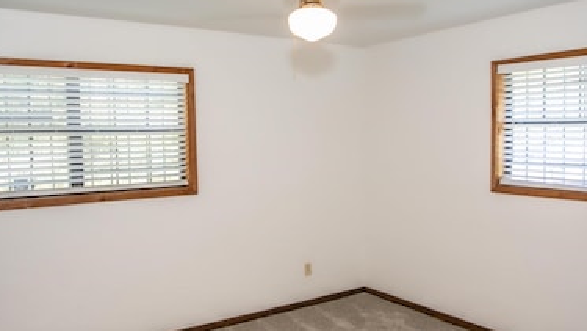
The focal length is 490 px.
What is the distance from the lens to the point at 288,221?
4442 millimetres

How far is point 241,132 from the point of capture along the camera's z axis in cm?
414

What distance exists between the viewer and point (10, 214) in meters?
3.21

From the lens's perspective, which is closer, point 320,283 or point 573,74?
point 573,74

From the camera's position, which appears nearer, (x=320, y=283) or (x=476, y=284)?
(x=476, y=284)

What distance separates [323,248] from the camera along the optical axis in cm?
467

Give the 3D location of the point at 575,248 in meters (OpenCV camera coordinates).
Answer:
(1.89, 0.56, 3.29)

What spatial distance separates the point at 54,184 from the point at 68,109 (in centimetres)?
53

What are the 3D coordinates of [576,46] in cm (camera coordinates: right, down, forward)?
(186, -78, 322)

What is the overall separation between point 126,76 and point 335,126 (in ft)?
6.58

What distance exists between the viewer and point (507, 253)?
3.71 metres

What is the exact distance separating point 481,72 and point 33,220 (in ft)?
11.3

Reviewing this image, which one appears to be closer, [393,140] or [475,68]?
[475,68]

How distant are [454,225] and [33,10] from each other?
353cm

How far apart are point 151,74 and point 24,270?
5.33 ft

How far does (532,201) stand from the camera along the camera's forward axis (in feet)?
11.6

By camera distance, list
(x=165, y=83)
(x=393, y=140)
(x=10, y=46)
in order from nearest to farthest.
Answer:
(x=10, y=46)
(x=165, y=83)
(x=393, y=140)

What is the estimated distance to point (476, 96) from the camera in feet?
12.7

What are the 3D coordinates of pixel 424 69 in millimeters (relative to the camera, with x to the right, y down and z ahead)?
(1140, -830, 4258)

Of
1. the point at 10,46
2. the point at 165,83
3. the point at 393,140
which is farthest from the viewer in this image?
the point at 393,140

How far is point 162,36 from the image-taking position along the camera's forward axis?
3.74 m

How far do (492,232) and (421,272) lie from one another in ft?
2.70

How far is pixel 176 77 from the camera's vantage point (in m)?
3.80
